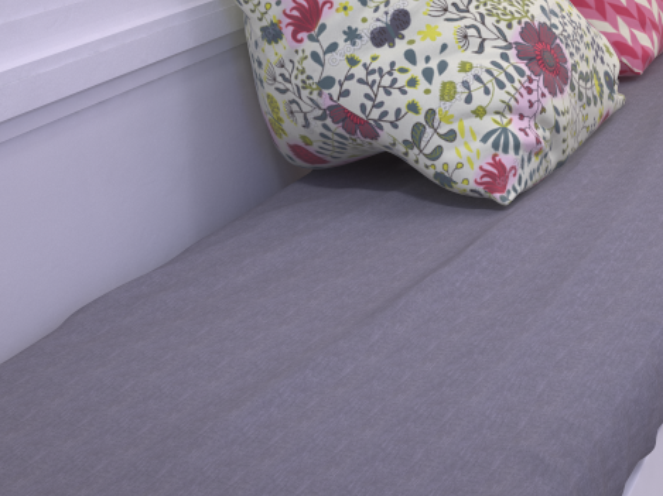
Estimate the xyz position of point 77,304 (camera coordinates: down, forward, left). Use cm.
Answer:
(7, 161, 32)

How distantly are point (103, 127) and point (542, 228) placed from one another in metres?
0.58

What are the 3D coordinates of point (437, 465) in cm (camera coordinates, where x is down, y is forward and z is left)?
(18, 105, -9)

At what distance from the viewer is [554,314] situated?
50.8 inches

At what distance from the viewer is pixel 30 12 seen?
4.95 ft

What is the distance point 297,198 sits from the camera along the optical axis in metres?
1.84

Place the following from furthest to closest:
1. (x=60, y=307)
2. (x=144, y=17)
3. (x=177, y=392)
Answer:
(x=144, y=17), (x=60, y=307), (x=177, y=392)

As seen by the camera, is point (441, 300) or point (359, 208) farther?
point (359, 208)

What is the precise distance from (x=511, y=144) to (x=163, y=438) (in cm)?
68

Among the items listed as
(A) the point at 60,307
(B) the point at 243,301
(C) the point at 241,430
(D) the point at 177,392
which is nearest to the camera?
(C) the point at 241,430

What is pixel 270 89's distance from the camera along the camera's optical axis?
178 centimetres

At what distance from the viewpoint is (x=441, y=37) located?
66.1 inches

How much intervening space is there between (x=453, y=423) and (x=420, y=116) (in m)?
0.63

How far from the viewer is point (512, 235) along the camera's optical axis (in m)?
1.52

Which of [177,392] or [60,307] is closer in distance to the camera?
[177,392]

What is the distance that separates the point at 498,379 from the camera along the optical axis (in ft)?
3.84

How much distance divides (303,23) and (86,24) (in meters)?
0.29

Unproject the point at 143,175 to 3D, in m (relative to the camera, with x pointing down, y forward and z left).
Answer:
(-0.10, 1.72, 0.26)

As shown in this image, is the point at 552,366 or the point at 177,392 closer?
the point at 552,366

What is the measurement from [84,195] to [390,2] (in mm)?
487

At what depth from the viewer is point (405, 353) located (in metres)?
1.25

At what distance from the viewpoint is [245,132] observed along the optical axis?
6.37 ft

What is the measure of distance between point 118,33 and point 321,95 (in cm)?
28
